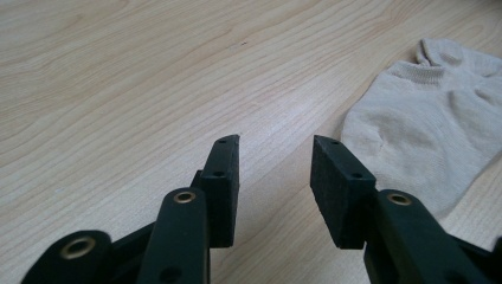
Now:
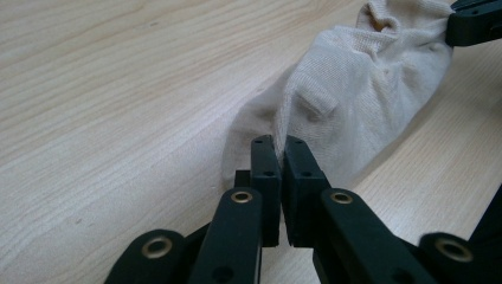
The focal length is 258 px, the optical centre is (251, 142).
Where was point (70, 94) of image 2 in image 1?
[183, 109]
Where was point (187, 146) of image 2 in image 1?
[297, 152]
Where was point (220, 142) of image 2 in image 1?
hidden
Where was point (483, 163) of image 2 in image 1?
out of view
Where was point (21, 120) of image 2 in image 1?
[148, 134]
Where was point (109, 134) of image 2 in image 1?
hidden
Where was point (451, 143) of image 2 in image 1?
out of view
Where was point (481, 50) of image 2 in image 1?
out of view
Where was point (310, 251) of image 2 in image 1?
hidden
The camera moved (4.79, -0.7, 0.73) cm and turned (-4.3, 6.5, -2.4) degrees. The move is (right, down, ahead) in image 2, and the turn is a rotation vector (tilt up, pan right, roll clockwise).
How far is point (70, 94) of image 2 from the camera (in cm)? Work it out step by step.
Match in image 1: (183, 109)
Lens distortion: small
Without the rotation = (183, 109) rotated by (4.3, -6.5, 2.4) degrees = (151, 84)
Parallax in x = 151 - 70 = 81 px
Pixels from centre = 151 - 251 = -100 px
Depth = (focal length × move right - pixels from centre × move ahead) / parallax = (258 × 4.79 - (-100) × 0.73) / 81 = (1235.82 - (-73)) / 81 = 1308.82 / 81 = 16.2 cm
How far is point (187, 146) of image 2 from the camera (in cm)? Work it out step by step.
Match in image 1: (297, 152)
Lens distortion: small
Without the rotation = (297, 152) rotated by (4.3, -6.5, 2.4) degrees = (267, 134)
Parallax in x = 267 - 187 = 80 px
Pixels from centre = 267 - 251 = 16 px
Depth = (focal length × move right - pixels from centre × move ahead) / parallax = (258 × 4.79 - 16 × 0.73) / 80 = (1235.82 - 11.68) / 80 = 1224.14 / 80 = 15.3 cm
